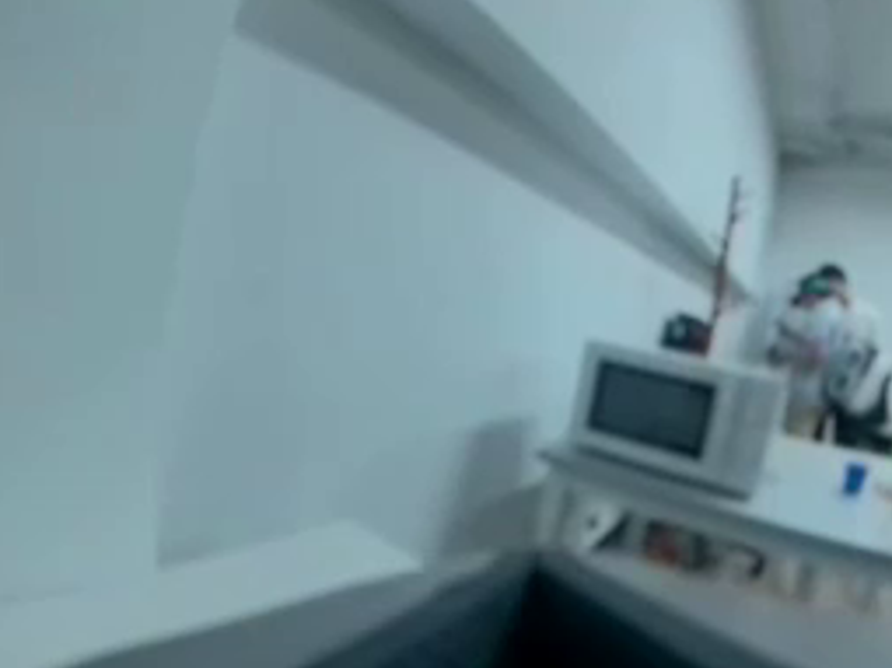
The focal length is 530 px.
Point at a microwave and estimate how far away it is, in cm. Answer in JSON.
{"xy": [655, 407], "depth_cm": 104.3}
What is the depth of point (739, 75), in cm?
249.0
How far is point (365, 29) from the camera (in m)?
0.701
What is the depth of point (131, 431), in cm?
36.5
